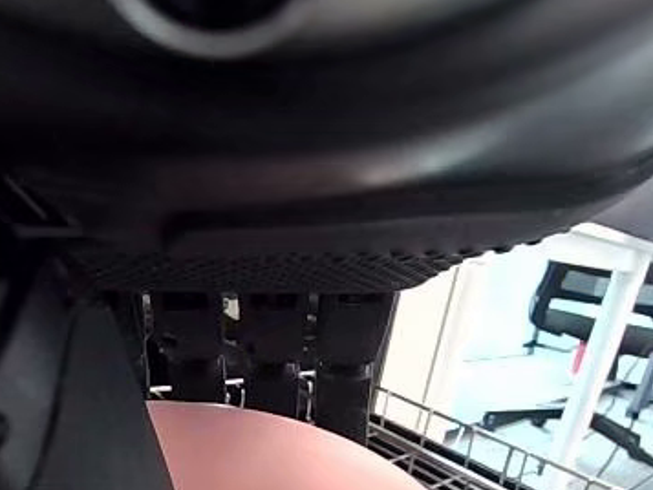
> please estimate depth for the spot at pixel column 527, row 61
~2.3 in
> what is distance of the spot at pixel column 101, row 392 to the camera
~2.3 in
> How far off is the spot at pixel column 211, row 434 from whoever took this picture?
~4.7 in
> Estimate how far from the lens the spot at pixel column 311, row 251 is.
~2.7 in
